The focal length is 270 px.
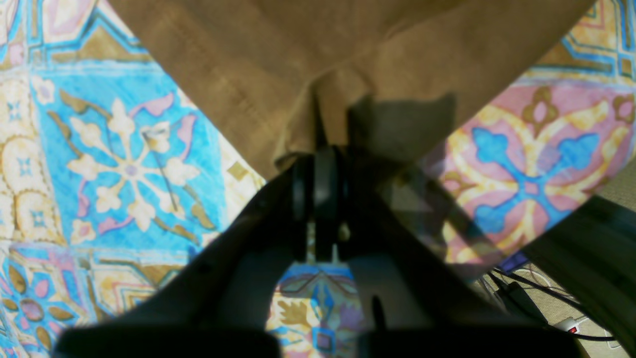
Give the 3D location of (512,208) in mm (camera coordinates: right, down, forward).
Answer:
(89, 13, 126)

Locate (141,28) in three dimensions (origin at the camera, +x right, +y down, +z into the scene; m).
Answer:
(-0.076, -0.064, 0.111)

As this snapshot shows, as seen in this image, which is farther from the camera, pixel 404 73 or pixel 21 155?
pixel 21 155

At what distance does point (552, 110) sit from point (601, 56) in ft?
0.086

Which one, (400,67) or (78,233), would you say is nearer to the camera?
(400,67)

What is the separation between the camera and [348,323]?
0.470ft

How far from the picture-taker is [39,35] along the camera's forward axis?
11.7 cm

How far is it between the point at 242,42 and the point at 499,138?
0.117m

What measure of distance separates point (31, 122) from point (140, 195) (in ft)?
0.199

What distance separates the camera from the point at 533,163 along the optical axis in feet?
0.394

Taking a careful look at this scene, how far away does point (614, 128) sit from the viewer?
114mm

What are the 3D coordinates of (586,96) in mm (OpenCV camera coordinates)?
(110, -36, 111)

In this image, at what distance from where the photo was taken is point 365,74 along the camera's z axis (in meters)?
0.107

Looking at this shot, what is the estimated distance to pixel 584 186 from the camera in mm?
121

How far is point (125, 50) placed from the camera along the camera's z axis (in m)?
0.118

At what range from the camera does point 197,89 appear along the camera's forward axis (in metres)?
0.115

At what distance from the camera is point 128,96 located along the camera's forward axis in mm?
123

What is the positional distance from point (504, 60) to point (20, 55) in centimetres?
21.0

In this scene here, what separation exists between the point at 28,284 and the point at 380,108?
217 millimetres

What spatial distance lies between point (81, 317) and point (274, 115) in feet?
0.545

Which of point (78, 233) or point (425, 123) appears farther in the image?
point (78, 233)
